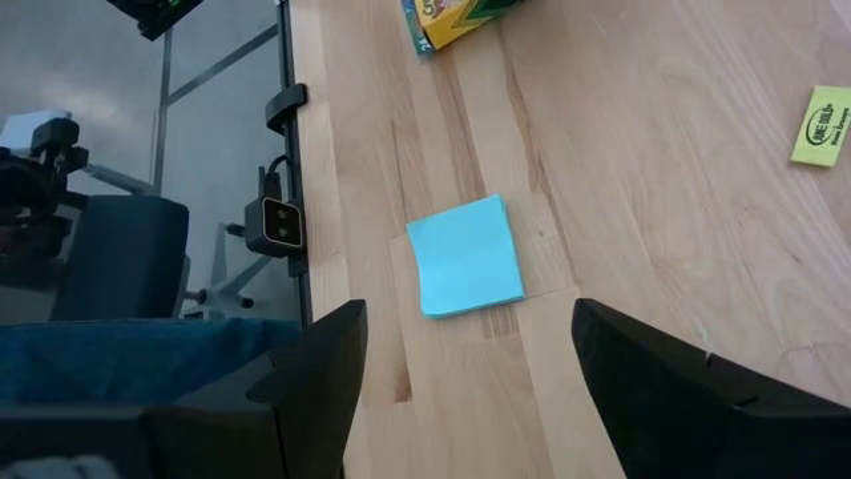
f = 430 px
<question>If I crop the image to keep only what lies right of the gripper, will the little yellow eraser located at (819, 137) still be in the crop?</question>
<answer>yes</answer>
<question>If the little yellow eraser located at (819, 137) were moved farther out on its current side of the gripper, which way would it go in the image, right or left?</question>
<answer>right</answer>
